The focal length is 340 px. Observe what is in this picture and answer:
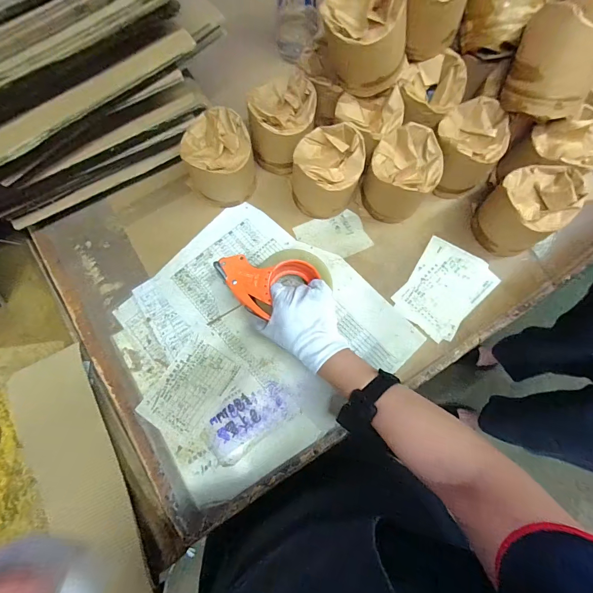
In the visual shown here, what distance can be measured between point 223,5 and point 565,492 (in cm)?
187.5

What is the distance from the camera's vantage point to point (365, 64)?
0.45 metres

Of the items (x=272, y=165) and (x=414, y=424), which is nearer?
(x=414, y=424)

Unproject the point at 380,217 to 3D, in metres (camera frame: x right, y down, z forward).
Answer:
(0.141, -0.132, 0.562)

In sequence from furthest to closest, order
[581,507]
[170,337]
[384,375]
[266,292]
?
1. [581,507]
2. [170,337]
3. [266,292]
4. [384,375]

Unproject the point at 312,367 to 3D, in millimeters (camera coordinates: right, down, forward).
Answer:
(22, 95, 449)

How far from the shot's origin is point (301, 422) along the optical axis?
1.631 ft

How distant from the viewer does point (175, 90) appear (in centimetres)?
44.8

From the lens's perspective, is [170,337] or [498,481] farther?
[170,337]

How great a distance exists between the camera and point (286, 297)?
45.7cm

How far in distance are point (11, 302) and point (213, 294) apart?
33.0 cm

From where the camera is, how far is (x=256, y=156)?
58.0cm

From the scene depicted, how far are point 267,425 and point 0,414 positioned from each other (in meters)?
0.41

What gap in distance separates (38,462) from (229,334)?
331 mm

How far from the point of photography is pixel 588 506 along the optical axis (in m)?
1.28

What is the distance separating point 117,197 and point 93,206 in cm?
4.5

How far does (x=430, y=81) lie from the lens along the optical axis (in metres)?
0.53

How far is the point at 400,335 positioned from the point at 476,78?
420 mm

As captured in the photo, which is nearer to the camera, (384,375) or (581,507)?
(384,375)

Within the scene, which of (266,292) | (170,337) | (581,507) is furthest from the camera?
(581,507)

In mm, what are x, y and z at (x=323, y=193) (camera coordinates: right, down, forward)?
(42, -162, 530)

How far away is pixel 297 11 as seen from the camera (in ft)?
2.04

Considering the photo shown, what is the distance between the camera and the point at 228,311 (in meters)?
0.53
